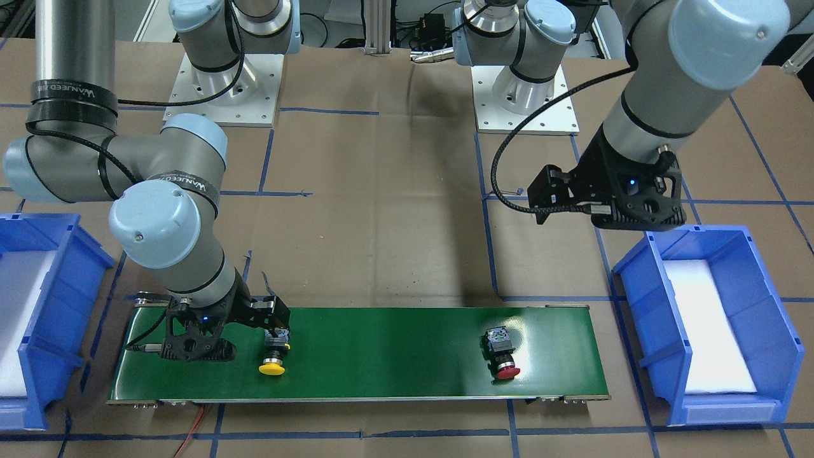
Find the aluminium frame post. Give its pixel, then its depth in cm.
(378, 13), 109.0 cm
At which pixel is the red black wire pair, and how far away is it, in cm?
(203, 408), 73.3 cm
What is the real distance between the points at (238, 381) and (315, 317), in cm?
15.4
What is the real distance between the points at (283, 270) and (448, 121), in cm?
53.5
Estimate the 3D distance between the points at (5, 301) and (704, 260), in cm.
131.1
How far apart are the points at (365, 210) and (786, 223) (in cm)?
93.8
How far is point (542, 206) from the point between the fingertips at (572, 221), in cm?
7.1
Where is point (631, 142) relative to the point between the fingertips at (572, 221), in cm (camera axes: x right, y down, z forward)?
-1.2, -6.9, -18.5
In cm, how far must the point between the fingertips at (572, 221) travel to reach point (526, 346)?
25.8
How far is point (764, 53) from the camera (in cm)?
32.1
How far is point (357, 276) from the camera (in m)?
0.875
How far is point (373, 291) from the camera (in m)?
0.860
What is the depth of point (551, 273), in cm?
90.1
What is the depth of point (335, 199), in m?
0.964
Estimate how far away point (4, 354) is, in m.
0.739
